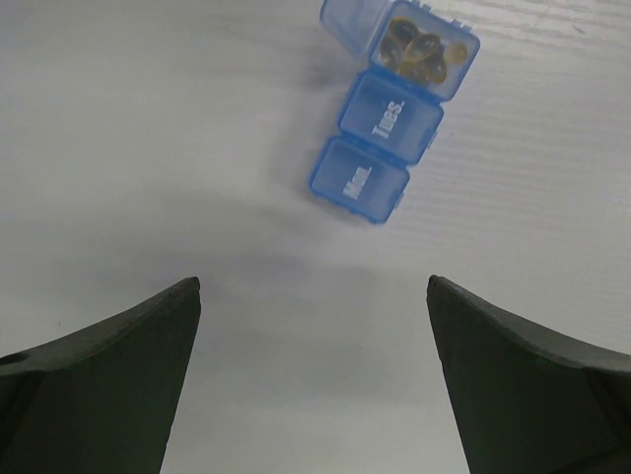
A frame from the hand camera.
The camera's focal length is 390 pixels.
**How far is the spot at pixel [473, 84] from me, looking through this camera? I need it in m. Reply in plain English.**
The z-distance from the camera to the spot at pixel [473, 84] is 0.173 m.

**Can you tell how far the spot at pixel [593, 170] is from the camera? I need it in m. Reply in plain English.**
Measured from the camera, the spot at pixel [593, 170] is 0.179 m away.

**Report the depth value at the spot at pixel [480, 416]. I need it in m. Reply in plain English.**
The spot at pixel [480, 416] is at a depth of 0.101 m.

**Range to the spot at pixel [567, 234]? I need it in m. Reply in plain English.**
The spot at pixel [567, 234] is at a depth of 0.188 m.

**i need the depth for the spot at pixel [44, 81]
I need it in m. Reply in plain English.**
From the lens, the spot at pixel [44, 81] is about 0.185 m away.

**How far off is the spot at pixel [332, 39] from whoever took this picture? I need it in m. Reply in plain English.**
Looking through the camera, the spot at pixel [332, 39] is about 0.171 m away.

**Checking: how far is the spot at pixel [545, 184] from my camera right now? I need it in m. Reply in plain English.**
The photo places the spot at pixel [545, 184] at a depth of 0.183 m.

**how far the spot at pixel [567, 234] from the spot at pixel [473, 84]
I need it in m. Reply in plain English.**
Going straight from the spot at pixel [567, 234] to the spot at pixel [473, 84] covers 0.087 m.

